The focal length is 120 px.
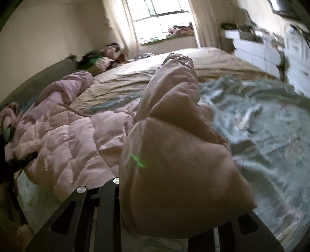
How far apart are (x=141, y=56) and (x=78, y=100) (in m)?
1.77

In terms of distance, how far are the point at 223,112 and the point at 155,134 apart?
0.914 feet

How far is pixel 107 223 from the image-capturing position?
1.63 inches

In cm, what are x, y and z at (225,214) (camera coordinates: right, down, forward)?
(3.6, 4.5, 4.2)

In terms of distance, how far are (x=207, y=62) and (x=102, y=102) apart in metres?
0.70

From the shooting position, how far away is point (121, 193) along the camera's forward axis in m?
0.07

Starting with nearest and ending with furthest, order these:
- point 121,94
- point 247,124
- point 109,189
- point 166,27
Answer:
1. point 109,189
2. point 247,124
3. point 121,94
4. point 166,27

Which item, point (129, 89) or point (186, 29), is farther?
point (186, 29)

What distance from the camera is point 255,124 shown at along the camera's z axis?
22.1 centimetres

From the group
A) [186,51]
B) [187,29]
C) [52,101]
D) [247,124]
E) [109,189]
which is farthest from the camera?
[187,29]

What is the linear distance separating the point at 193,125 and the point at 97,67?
203.6 centimetres

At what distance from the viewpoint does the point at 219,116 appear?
272 millimetres

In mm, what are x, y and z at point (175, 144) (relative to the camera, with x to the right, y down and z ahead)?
(13, 11, 75)

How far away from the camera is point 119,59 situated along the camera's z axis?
6.624ft

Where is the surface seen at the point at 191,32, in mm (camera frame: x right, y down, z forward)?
(759, -1945, 1909)

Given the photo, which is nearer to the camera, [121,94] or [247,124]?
[247,124]

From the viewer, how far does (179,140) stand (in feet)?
0.25

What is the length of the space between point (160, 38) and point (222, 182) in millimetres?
2880

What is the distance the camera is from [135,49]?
2127mm

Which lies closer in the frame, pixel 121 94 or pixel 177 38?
pixel 121 94

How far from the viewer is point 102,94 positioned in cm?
73.1

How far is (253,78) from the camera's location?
1.219 ft

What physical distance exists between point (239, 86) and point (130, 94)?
1.552ft
